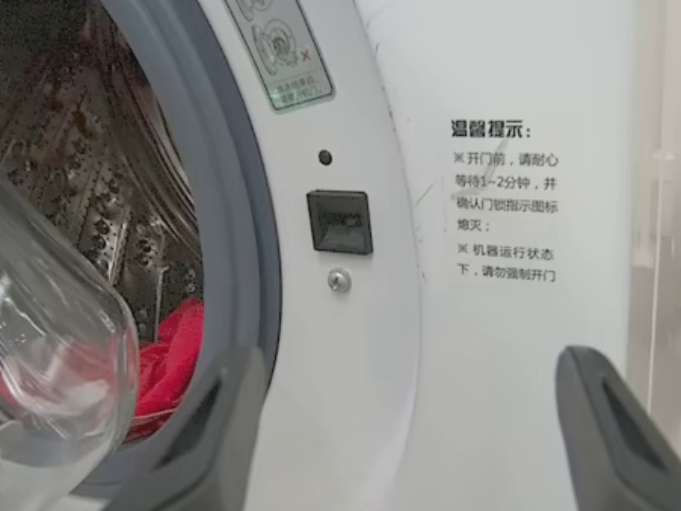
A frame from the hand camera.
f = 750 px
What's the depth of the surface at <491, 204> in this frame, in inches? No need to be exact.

8in

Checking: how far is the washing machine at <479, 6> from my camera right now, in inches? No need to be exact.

8in

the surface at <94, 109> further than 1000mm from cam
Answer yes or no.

No

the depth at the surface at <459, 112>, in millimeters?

203mm

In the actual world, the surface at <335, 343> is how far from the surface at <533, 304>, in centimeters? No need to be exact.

9cm

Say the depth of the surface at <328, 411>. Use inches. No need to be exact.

12in

